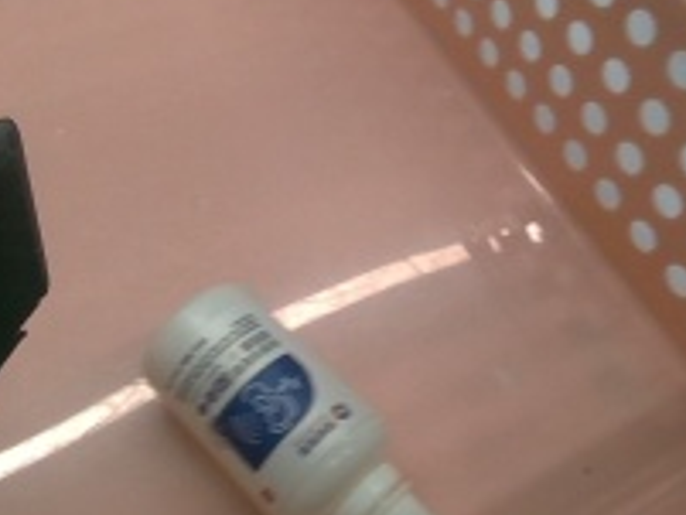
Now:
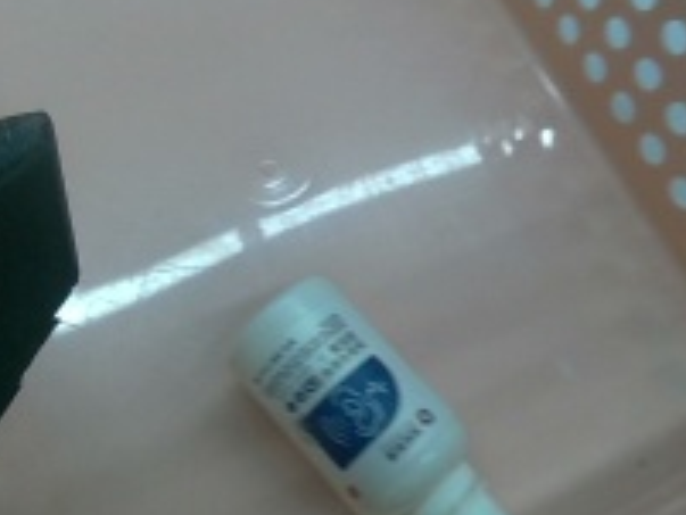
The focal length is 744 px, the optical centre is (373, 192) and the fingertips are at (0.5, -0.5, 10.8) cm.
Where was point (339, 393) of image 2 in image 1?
[250, 390]
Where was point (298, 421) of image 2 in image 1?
[210, 423]
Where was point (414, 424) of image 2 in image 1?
[329, 418]
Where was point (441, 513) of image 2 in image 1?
[361, 514]
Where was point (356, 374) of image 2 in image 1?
[268, 370]
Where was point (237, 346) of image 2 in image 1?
[149, 353]
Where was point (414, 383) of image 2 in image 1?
[334, 384]
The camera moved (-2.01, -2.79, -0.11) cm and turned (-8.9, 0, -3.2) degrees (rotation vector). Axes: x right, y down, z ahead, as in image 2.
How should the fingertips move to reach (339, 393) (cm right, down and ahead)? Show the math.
Match in image 1: (250, 390)
Lens distortion: small
Without the rotation = (250, 390) rotated by (8.9, 0, 3.2) degrees = (246, 263)
Disparity in y = 263 - 393 = -130 px
Pixels from centre = 263 - 192 = 71 px
Depth = (focal length * move down - pixels from centre * move ahead) / disparity = (744 * (-2.79) - 71 * (-0.11)) / (-130) = (-2075.76 - (-7.81)) / (-130) = -2067.95 / (-130) = 15.9 cm
Right of the camera = (x - centre x) * depth / focal length = (339 - 373) * 15.9 / 744 = -0.7 cm
Down from the camera = (y - centre y) * depth / focal length = (393 - 192) * 15.9 / 744 = 4.3 cm
Offset = (right, down, depth) - fingertips = (-0.7, 4.3, 15.9) - (0.5, -0.5, 10.8) = (-1.2, 4.8, 5.1) cm
Between the fingers? no
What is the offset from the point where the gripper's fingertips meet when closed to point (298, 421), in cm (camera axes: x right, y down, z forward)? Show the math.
Match in image 1: (210, 423)
Lens distortion: small
Without the rotation = (210, 423) rotated by (8.9, 0, 3.2) degrees = (206, 292)
Disparity in y = 292 - 421 = -129 px
Pixels from centre = 292 - 192 = 100 px
Depth = (focal length * move down - pixels from centre * move ahead) / disparity = (744 * (-2.79) - 100 * (-0.11)) / (-129) = (-2075.76 - (-11)) / (-129) = -2064.76 / (-129) = 16.0 cm
Right of the camera = (x - centre x) * depth / focal length = (298 - 373) * 16.0 / 744 = -1.6 cm
Down from the camera = (y - centre y) * depth / focal length = (421 - 192) * 16.0 / 744 = 4.9 cm
Offset = (right, down, depth) - fingertips = (-1.6, 4.9, 16.0) - (0.5, -0.5, 10.8) = (-2.1, 5.4, 5.2) cm
Between the fingers? no
